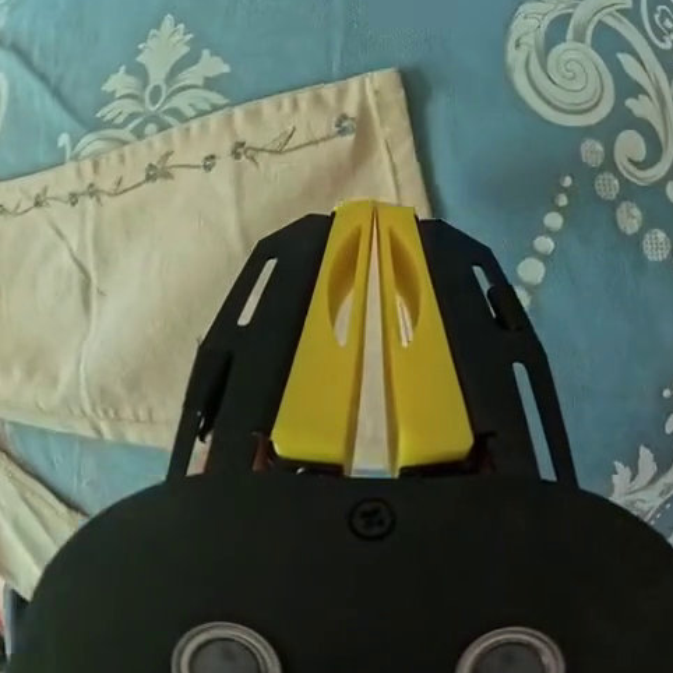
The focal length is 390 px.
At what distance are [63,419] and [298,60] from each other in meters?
0.303

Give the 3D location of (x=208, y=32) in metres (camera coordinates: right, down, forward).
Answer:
(-0.088, -0.185, 0.191)

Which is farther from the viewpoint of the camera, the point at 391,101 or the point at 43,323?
the point at 43,323

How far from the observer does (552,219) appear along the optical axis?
0.531ft

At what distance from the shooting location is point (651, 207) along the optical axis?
0.480 feet

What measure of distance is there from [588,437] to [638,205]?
119mm

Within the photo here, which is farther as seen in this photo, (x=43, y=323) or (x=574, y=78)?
(x=43, y=323)

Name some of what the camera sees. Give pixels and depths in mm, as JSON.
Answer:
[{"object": "pants", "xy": [90, 263], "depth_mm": 238}]

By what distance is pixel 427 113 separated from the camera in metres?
0.168

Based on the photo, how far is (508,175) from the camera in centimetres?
16.3

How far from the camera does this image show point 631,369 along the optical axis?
16.3 cm

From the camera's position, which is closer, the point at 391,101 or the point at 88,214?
the point at 391,101

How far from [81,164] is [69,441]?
212 millimetres

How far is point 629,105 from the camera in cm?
13.8

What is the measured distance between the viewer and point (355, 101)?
0.574 ft

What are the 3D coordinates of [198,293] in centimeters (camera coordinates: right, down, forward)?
(-7.8, -2.1, 21.6)

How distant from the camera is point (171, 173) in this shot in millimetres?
211

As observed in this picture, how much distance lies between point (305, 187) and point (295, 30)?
9.8 cm
